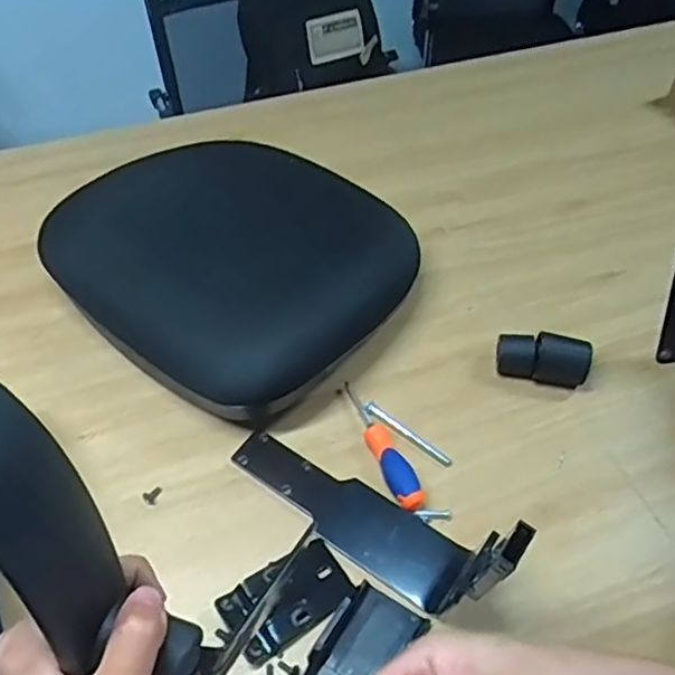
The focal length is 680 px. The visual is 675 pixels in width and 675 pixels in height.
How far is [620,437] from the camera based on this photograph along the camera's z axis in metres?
0.794

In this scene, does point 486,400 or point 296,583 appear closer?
point 296,583

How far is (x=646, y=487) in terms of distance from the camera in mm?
759

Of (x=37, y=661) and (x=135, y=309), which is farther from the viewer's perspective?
(x=135, y=309)

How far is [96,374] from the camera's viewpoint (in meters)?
0.873

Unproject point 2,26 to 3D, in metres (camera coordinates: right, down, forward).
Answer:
(-1.020, -0.948, 2.112)

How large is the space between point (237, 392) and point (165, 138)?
2.426 feet

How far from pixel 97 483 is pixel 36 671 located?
494 mm

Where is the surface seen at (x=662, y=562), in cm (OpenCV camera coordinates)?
(34.0, 23.6, 70.0)

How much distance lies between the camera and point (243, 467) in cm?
77.8

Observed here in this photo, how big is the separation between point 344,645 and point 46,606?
44.5 cm

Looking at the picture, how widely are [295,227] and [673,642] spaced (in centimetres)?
66.5

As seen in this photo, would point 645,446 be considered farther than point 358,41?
No

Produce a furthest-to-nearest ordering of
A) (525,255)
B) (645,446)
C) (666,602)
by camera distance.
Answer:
(525,255) > (645,446) > (666,602)

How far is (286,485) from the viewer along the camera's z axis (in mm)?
757

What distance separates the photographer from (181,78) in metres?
1.574

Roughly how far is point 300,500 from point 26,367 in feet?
1.343

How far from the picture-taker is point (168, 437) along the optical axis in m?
0.808

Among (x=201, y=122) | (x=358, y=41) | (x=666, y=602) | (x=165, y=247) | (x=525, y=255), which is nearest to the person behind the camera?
(x=666, y=602)

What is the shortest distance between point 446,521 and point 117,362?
1.513 ft

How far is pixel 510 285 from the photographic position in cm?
94.6

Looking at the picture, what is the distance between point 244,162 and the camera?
1023 mm

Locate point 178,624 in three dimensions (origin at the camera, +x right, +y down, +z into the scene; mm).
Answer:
(-73, 131, 309)
